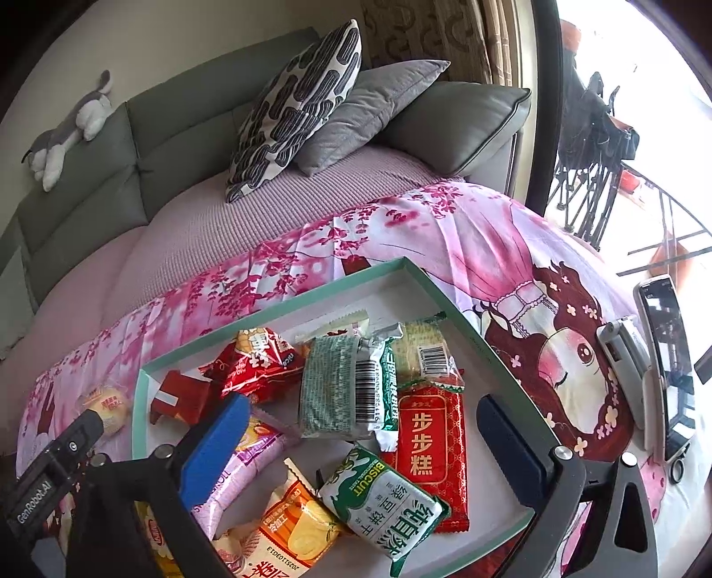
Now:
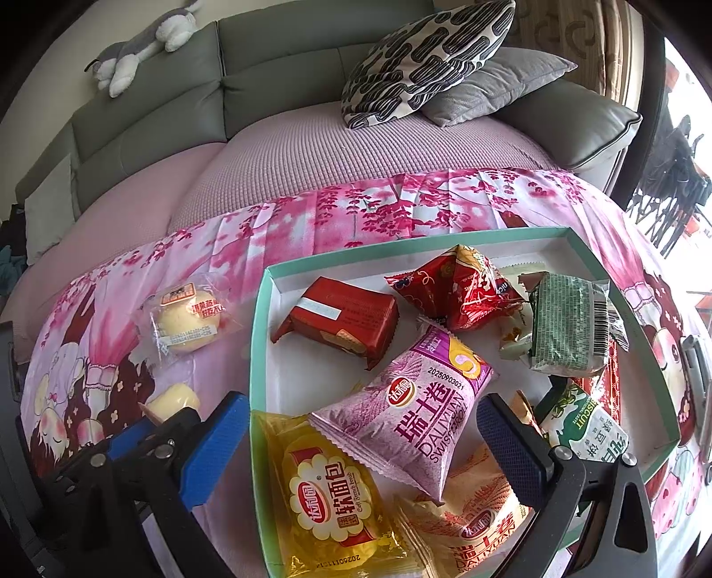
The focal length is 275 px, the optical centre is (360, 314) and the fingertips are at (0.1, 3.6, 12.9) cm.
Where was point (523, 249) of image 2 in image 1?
[354, 296]
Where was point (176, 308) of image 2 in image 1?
[94, 404]
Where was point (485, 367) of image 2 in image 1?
[268, 436]
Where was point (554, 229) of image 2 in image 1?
[388, 264]
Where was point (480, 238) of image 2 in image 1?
[301, 302]
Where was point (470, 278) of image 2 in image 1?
[237, 363]
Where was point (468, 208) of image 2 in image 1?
[309, 266]
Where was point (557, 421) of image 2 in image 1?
[332, 487]
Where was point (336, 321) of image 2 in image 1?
[175, 407]
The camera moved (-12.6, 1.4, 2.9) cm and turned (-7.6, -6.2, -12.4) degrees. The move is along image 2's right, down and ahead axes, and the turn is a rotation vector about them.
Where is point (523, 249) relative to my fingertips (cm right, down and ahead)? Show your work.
Same point in image 1: (354, 296)
Lens distortion: too large to triangulate
Depth by eye ≈ 21.8 cm
Right of the camera ≈ 15.1 cm
Down from the camera ≈ -6.0 cm
From the fingertips = (right, down, depth) - fingertips = (15.1, -6.0, 21.8) - (0.1, 3.6, 12.9) = (15.0, -9.6, 8.9) cm
Between the fingers? no
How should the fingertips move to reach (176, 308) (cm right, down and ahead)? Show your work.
Same point in image 1: (94, 404)
Lens distortion: too large to triangulate
Depth by eye ≈ 17.1 cm
Right of the camera ≈ -13.7 cm
Down from the camera ≈ -0.4 cm
From the fingertips = (right, down, depth) - fingertips = (-13.7, -0.4, 17.1) - (0.1, 3.6, 12.9) = (-13.8, -4.0, 4.2) cm
Between the fingers? no
